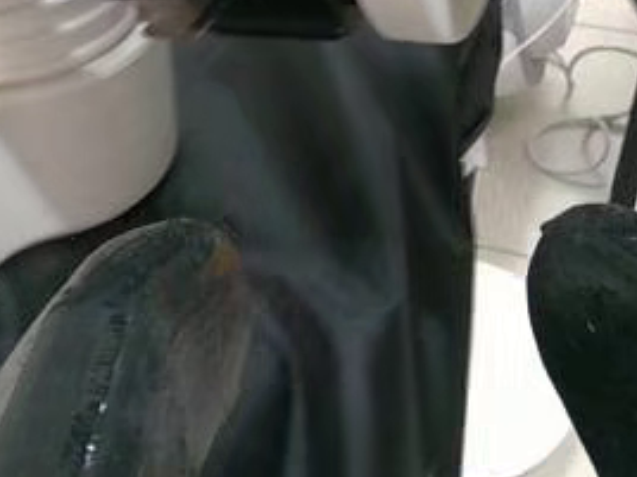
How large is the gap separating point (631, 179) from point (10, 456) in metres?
0.935

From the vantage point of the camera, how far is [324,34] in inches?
4.99

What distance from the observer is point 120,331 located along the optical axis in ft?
0.231

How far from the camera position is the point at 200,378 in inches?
3.27

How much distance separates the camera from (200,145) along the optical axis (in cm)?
20.4

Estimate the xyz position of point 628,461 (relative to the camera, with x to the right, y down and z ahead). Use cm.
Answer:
(2.5, 1.8, 8.0)

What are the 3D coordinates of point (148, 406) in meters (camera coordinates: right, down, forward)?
(-0.012, 0.012, 0.067)

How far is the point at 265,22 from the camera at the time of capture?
12.6 cm

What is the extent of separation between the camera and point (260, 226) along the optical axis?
0.185m

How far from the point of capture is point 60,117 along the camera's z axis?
6.32 inches

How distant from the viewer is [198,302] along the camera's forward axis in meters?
0.084

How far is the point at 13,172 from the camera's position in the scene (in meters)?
0.164

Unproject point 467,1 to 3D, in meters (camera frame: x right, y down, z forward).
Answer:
(0.019, -0.030, 0.120)
